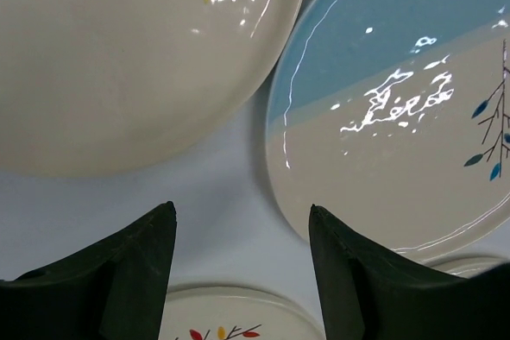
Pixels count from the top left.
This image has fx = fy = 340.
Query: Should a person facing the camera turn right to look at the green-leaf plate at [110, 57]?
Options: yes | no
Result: yes
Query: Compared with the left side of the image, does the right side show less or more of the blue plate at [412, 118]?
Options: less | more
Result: more
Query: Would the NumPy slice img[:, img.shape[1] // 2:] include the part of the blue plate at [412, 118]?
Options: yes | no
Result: yes
